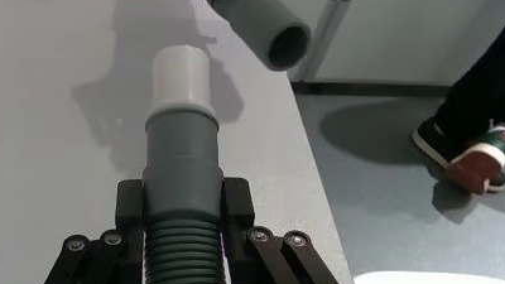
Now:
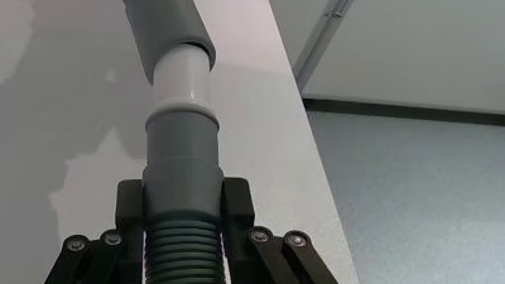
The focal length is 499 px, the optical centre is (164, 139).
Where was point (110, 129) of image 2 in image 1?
[119, 106]
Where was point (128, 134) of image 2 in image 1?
[135, 110]
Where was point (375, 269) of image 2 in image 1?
[393, 245]
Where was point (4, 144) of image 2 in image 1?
[30, 122]
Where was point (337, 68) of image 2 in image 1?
[348, 51]
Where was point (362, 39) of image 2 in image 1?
[371, 21]
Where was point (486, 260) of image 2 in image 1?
out of view
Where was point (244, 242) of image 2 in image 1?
on the gripper
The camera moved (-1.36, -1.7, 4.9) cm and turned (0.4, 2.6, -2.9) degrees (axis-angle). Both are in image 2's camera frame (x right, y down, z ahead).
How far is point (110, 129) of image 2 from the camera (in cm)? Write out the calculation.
Same point in image 1: (119, 106)
Lens distortion: small
With the camera's turn undone = (119, 106) rotated by (-0.4, -2.6, 2.9) degrees = (98, 107)
Disparity in y = 107 - 129 = -22 px
Pixels from centre = 107 - 139 = -32 px
Depth = (focal length * move down - pixels from centre * move ahead) / disparity = (499 * (-1.7) - (-32) * 4.9) / (-22) = (-848.3 - (-156.8)) / (-22) = -691.5 / (-22) = 31.4 cm
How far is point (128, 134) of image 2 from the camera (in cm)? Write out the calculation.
Same point in image 1: (135, 110)
Lens distortion: small
With the camera's turn undone = (135, 110) rotated by (-0.4, -2.6, 2.9) degrees = (114, 111)
Disparity in y = 111 - 134 = -23 px
Pixels from centre = 111 - 139 = -28 px
Depth = (focal length * move down - pixels from centre * move ahead) / disparity = (499 * (-1.7) - (-28) * 4.9) / (-23) = (-848.3 - (-137.2)) / (-23) = -711.1 / (-23) = 30.9 cm
